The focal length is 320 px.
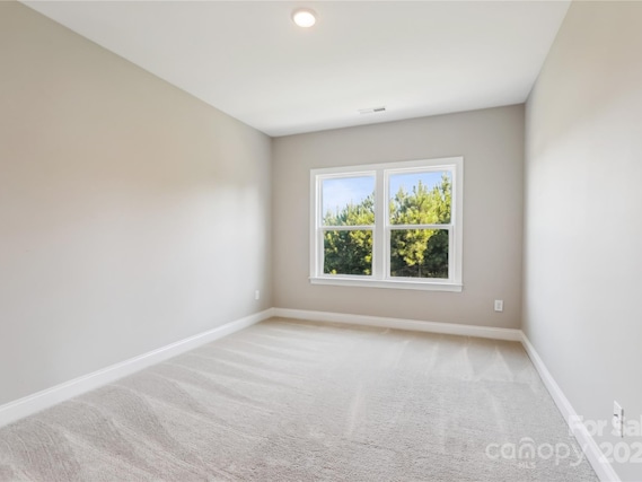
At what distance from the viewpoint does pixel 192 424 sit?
196 cm

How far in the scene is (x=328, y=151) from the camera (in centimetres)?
439

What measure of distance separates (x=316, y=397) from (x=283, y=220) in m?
2.81

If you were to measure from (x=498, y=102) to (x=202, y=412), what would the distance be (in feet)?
13.0

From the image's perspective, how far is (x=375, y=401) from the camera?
7.43 feet

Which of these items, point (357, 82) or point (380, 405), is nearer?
point (380, 405)

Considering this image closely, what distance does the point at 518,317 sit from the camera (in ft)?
11.7

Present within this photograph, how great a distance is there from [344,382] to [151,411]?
137 cm

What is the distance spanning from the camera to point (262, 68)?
280 centimetres

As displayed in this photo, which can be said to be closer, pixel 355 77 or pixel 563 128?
pixel 563 128

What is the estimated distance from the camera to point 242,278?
4.11 metres

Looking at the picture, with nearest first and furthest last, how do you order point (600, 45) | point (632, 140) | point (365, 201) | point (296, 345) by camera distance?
1. point (632, 140)
2. point (600, 45)
3. point (296, 345)
4. point (365, 201)

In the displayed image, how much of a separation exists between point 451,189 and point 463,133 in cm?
64

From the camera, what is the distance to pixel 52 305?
2.21 m

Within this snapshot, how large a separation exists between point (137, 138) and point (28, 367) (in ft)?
6.05

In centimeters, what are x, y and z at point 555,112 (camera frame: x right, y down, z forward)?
(170, -93, 232)

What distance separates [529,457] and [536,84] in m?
2.98

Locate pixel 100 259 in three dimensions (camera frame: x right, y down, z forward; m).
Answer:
(-1.69, 0.14, 2.50)

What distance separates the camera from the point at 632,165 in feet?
4.30

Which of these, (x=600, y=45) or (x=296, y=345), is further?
(x=296, y=345)

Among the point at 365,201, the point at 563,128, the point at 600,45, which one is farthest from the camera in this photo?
the point at 365,201

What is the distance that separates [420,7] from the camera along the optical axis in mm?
2033

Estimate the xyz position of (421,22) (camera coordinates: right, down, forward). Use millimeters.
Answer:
(678, -1475, 2174)
